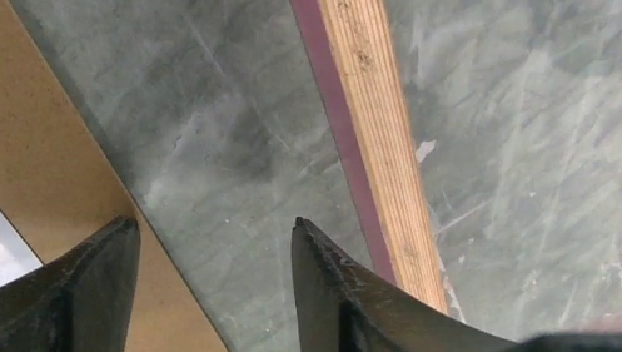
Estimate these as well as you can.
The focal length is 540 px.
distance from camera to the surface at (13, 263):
13.7 cm
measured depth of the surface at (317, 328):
12.5 cm
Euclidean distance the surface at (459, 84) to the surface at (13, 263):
14.2 cm
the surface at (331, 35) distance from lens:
14.7 cm
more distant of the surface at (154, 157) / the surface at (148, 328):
the surface at (148, 328)
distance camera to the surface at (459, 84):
17.6 cm
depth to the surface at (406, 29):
15.7 cm
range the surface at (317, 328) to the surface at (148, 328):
7.3 cm
